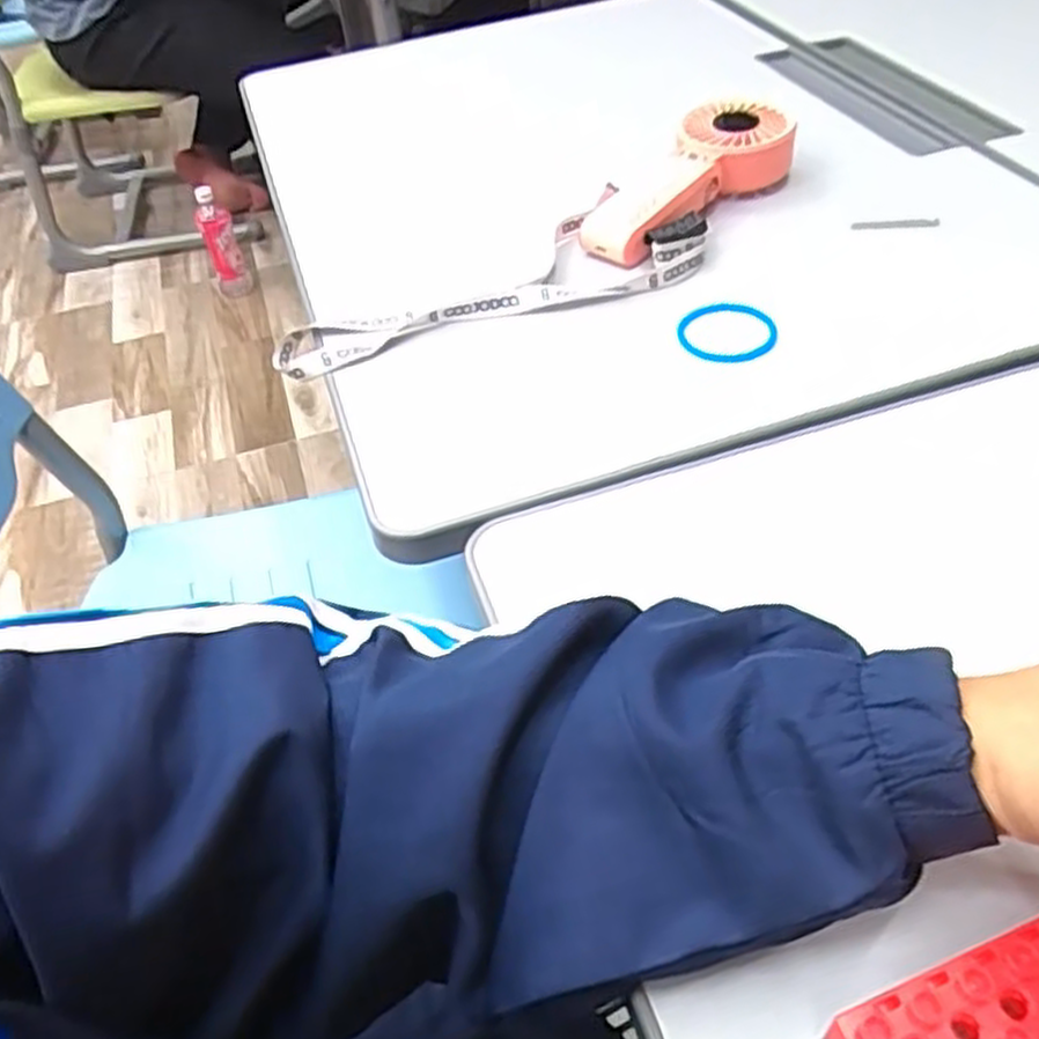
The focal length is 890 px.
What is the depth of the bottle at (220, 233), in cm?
171.2
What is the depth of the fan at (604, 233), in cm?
55.9
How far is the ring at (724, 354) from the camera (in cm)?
50.8
